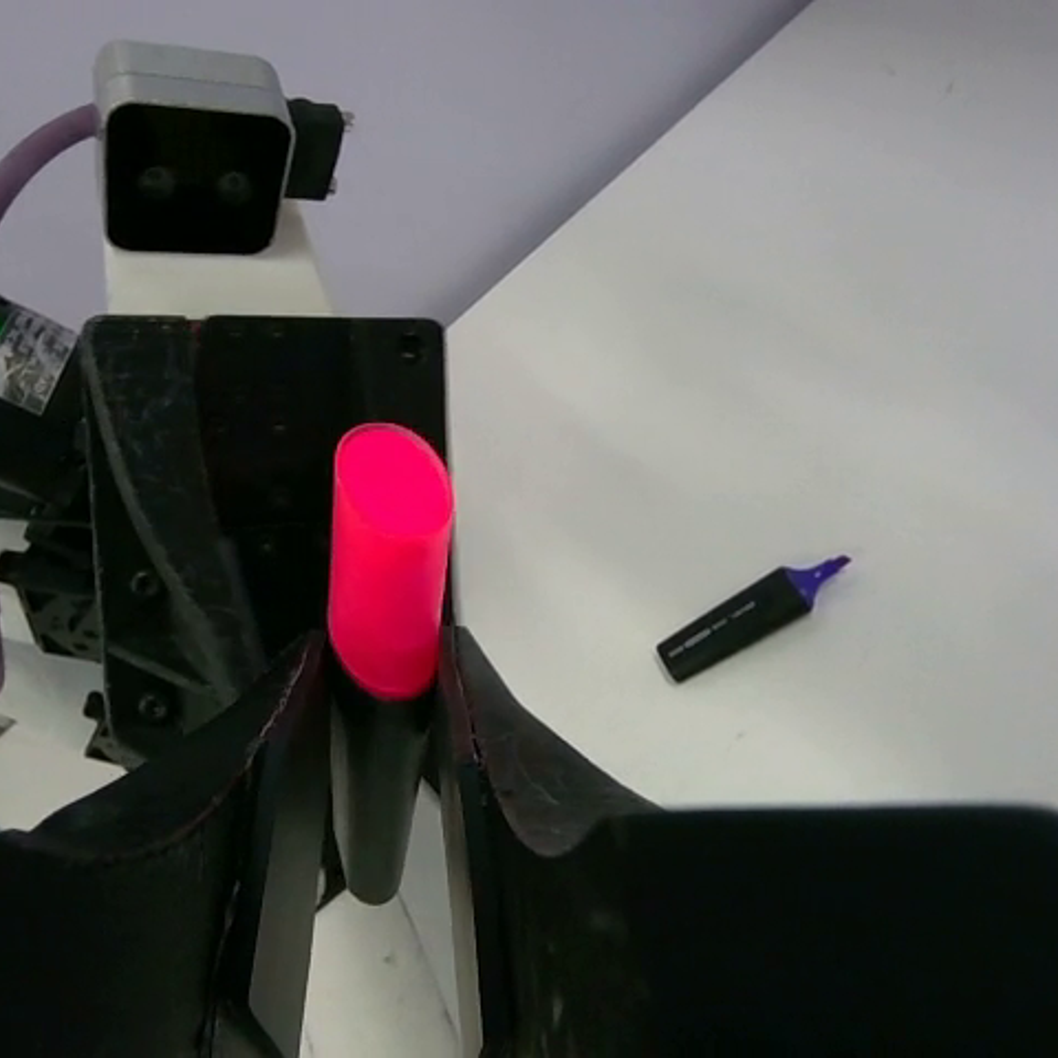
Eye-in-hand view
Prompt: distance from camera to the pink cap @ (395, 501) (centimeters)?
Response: 11.7

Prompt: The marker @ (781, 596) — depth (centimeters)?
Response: 40.5

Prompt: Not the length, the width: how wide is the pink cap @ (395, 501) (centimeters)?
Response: 1.6

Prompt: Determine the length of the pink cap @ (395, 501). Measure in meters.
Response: 0.040

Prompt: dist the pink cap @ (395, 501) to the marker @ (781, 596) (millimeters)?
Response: 338

